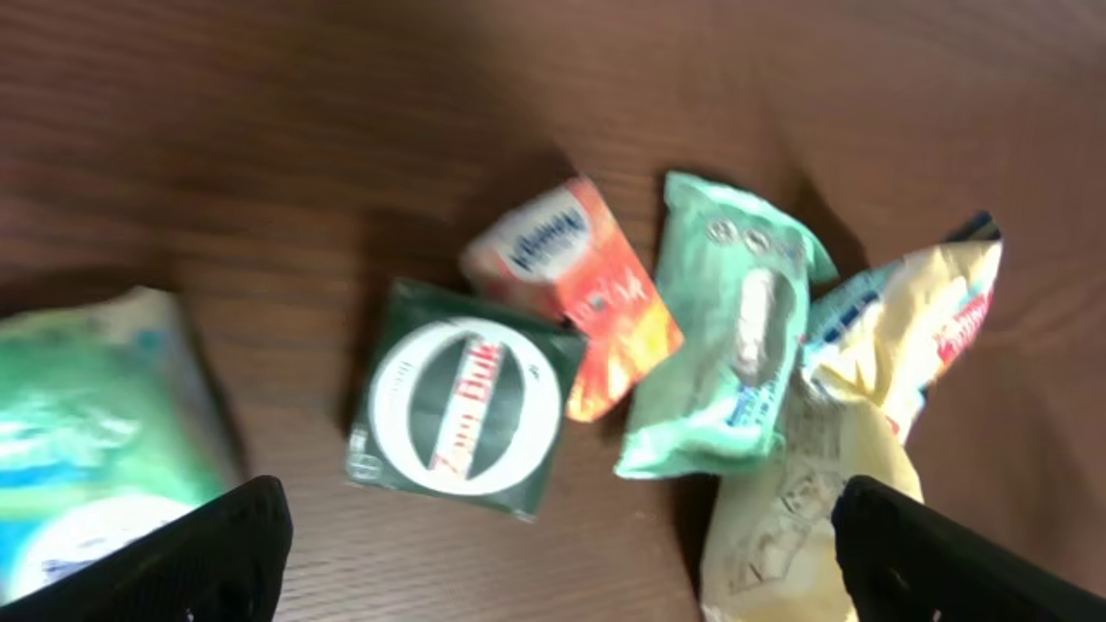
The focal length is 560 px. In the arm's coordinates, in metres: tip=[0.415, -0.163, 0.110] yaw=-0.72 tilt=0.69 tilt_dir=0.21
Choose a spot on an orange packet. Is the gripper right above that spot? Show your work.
Orange packet: pixel (579, 284)
Spot straight below the gripper: (434, 445)
Gap right in the image ≈ 0.049 m
Gap up in the image ≈ 0.052 m
Image right, in the arm's axes = (cos(yaw), sin(yaw)) = (cos(-0.72), sin(-0.72)) = (0.752, -0.659)
Image up, in the arm's axes = (-sin(yaw), cos(yaw)) = (0.659, 0.752)
Move = gap right · image right + gap up · image up = 0.049 · (0.752, -0.659) + 0.052 · (0.659, 0.752) = (0.071, 0.007) m
Target = tip + move = (0.415, -0.163) + (0.071, 0.007) = (0.486, -0.156) m
Distance to move = √(0.071² + 0.007²) = 0.071 m
Lined up (within 0.02 m)? 0.071 ≥ 0.02, so no
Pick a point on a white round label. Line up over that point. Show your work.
White round label: pixel (460, 401)
Spot straight below the gripper: (434, 445)
Gap right in the image ≈ 0.007 m
Gap up in the image ≈ 0.014 m
Image right, in the arm's axes = (cos(yaw), sin(yaw)) = (cos(-0.72), sin(-0.72)) = (0.752, -0.659)
Image up, in the arm's axes = (-sin(yaw), cos(yaw)) = (0.659, 0.752)
Move = gap right · image right + gap up · image up = 0.007 · (0.752, -0.659) + 0.014 · (0.659, 0.752) = (0.014, 0.006) m
Target = tip + move = (0.415, -0.163) + (0.014, 0.006) = (0.429, -0.157) m
Distance to move = √(0.014² + 0.006²) = 0.015 m
Lined up before the move (within 0.02 m)? 0.015 < 0.02, so yes
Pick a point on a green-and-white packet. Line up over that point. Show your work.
Green-and-white packet: pixel (87, 451)
Spot straight below the gripper: (434, 445)
Gap right in the image ≈ -0.082 m
Gap up in the image ≈ 0.004 m
Image right, in the arm's axes = (cos(yaw), sin(yaw)) = (cos(-0.72), sin(-0.72)) = (0.752, -0.659)
Image up, in the arm's axes = (-sin(yaw), cos(yaw)) = (0.659, 0.752)
Move = gap right · image right + gap up · image up = -0.082 · (0.752, -0.659) + 0.004 · (0.659, 0.752) = (-0.059, 0.057) m
Target = tip + move = (0.415, -0.163) + (-0.059, 0.057) = (0.356, -0.106) m
Distance to move = √((-0.059)² + 0.057²) = 0.082 m
Lined up before the move (within 0.02 m)? 0.082 ≥ 0.02, so no
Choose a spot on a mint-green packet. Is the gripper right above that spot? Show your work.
Mint-green packet: pixel (726, 329)
Spot straight below the gripper: (434, 445)
Gap right in the image ≈ 0.106 m
Gap up in the image ≈ 0.038 m
Image right, in the arm's axes = (cos(yaw), sin(yaw)) = (cos(-0.72), sin(-0.72)) = (0.752, -0.659)
Image up, in the arm's axes = (-sin(yaw), cos(yaw)) = (0.659, 0.752)
Move = gap right · image right + gap up · image up = 0.106 · (0.752, -0.659) + 0.038 · (0.659, 0.752) = (0.105, -0.041) m
Target = tip + move = (0.415, -0.163) + (0.105, -0.041) = (0.520, -0.204) m
Distance to move = √(0.105² + (-0.041)²) = 0.113 m
Lined up (within 0.02 m)? 0.113 ≥ 0.02, so no
